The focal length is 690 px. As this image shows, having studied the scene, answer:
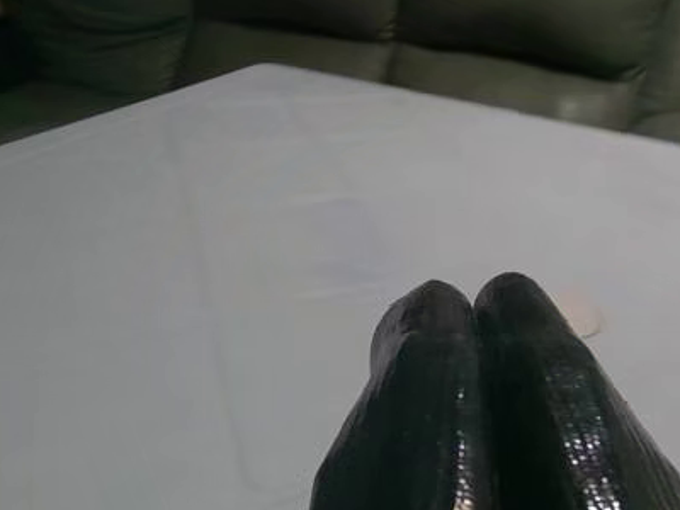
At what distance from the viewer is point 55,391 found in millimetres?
278

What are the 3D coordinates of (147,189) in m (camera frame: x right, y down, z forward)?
(-0.122, -0.042, 0.458)

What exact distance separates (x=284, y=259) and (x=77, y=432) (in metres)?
0.156

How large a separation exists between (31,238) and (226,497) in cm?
21.8

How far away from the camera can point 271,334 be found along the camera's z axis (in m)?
0.321

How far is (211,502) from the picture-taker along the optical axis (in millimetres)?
233

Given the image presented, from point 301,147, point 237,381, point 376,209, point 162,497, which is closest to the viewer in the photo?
point 162,497

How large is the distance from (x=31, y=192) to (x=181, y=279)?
0.464 feet

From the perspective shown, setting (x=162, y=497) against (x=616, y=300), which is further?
(x=616, y=300)

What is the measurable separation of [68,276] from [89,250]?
0.092 ft

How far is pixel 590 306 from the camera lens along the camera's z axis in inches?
14.28

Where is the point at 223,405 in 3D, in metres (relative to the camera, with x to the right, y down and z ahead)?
(-0.045, 0.059, 0.276)

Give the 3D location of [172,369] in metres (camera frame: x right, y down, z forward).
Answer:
(-0.068, 0.047, 0.294)

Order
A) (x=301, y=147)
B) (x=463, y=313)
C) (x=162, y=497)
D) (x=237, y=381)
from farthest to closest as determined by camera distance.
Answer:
(x=301, y=147) → (x=237, y=381) → (x=162, y=497) → (x=463, y=313)

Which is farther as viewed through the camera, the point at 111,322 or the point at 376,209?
the point at 376,209

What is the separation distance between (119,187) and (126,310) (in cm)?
15.0

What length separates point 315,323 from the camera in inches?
13.09

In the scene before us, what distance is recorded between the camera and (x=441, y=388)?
0.066 metres

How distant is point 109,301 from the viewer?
0.338 m

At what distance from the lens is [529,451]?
0.062m

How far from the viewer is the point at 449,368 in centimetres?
6.9

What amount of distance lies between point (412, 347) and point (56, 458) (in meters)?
0.212

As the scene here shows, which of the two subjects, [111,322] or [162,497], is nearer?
[162,497]
